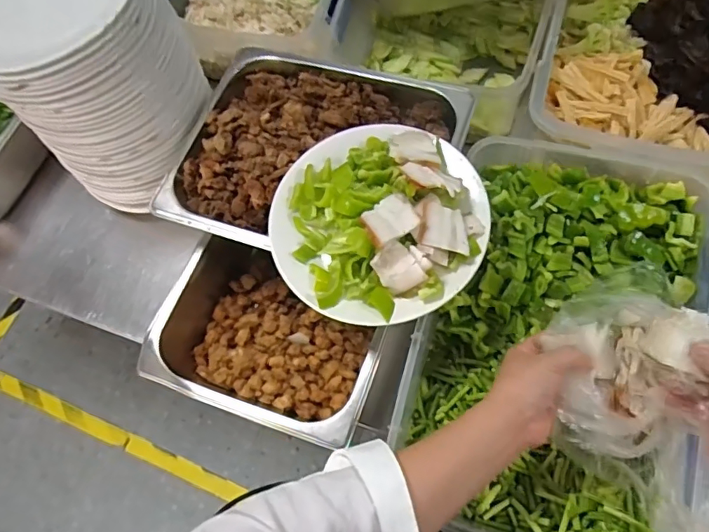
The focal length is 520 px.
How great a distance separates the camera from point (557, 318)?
0.47 m

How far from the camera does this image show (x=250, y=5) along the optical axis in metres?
0.70

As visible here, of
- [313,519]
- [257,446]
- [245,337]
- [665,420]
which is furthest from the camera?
[257,446]

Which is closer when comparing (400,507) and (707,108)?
(400,507)

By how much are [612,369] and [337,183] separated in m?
0.31

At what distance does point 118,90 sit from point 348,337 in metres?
0.40

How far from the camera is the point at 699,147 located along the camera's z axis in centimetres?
64.0

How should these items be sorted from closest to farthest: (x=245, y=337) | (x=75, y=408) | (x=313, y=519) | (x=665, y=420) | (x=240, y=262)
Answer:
1. (x=313, y=519)
2. (x=665, y=420)
3. (x=245, y=337)
4. (x=240, y=262)
5. (x=75, y=408)

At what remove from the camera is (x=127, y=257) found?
0.78 metres

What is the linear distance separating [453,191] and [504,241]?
12.2cm

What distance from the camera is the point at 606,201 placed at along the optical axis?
0.56 metres

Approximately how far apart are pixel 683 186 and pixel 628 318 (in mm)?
186

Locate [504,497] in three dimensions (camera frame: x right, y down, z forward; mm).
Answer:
(149, 229, 501)

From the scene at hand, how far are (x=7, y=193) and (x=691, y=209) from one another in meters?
0.95

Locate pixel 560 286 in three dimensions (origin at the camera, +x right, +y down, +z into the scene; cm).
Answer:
(23.2, 2.3, 56.5)

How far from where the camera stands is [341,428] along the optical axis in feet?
1.71

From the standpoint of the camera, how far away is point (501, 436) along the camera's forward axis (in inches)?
15.80

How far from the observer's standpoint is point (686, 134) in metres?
0.64

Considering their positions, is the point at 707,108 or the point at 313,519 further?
the point at 707,108

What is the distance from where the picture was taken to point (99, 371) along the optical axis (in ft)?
5.36

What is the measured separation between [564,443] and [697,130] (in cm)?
48.7

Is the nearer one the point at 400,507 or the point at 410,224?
the point at 400,507

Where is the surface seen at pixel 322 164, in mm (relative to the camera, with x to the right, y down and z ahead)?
(-32, -103, 529)
